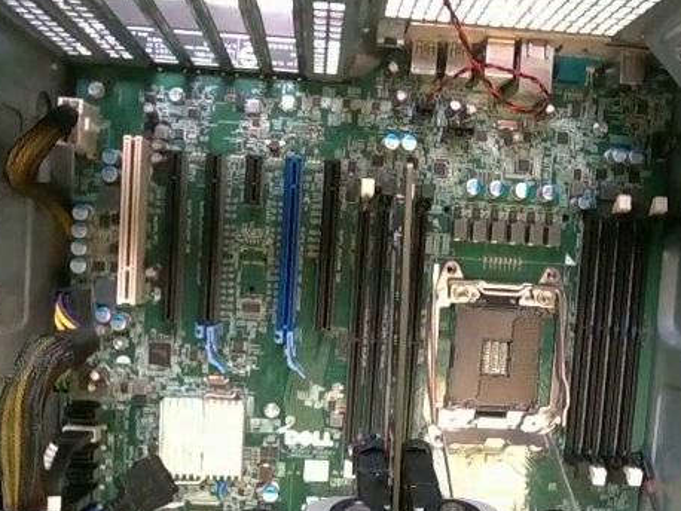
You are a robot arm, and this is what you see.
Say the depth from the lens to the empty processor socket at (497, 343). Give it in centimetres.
31.8 cm

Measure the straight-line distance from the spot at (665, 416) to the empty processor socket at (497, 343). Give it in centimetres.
9.9 cm

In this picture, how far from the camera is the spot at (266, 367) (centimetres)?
31.5 cm

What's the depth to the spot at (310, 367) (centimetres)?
31.5 cm

